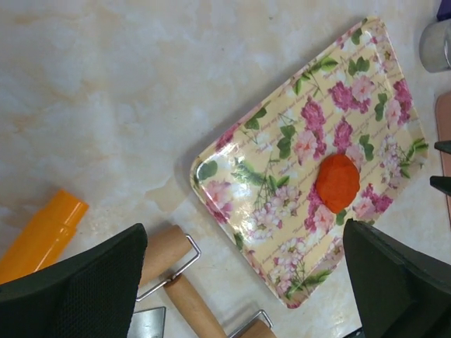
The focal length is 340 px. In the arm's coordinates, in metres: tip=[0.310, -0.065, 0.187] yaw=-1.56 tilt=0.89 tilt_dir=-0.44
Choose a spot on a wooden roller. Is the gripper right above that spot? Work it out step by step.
Wooden roller: pixel (194, 311)
Spot straight below the gripper: (157, 192)
Offset right in the picture ~ 0.028 m
Offset up in the picture ~ -0.109 m
Picture right, in the arm's axes = (cos(yaw), sin(yaw)) = (cos(-1.56), sin(-1.56)) = (0.011, -1.000)
Picture up, in the arm's axes = (-sin(yaw), cos(yaw)) = (1.000, 0.011)
Move = offset right * picture right + offset up * picture up = 0.028 * (0.011, -1.000) + (-0.109) * (1.000, 0.011) = (-0.109, -0.029) m
New position = tip + move = (0.310, -0.065) + (-0.109, -0.029) = (0.201, -0.094) m
Length of the move = sqrt((-0.109)**2 + (-0.029)**2) = 0.113 m
Lined up (within 0.02 m)? 0.113 >= 0.02, so no
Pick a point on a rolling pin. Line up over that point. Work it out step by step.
Rolling pin: pixel (169, 245)
Spot straight below the gripper: (157, 192)
Offset right in the picture ~ 0.005 m
Offset up in the picture ~ -0.042 m
Picture right, in the arm's axes = (cos(yaw), sin(yaw)) = (cos(-1.56), sin(-1.56)) = (0.011, -1.000)
Picture up, in the arm's axes = (-sin(yaw), cos(yaw)) = (1.000, 0.011)
Move = offset right * picture right + offset up * picture up = 0.005 * (0.011, -1.000) + (-0.042) * (1.000, 0.011) = (-0.042, -0.005) m
New position = tip + move = (0.310, -0.065) + (-0.042, -0.005) = (0.268, -0.070) m
Length of the move = sqrt((-0.042)**2 + (-0.005)**2) = 0.042 m
Already lined up (within 0.02 m)? 0.042 >= 0.02, so no
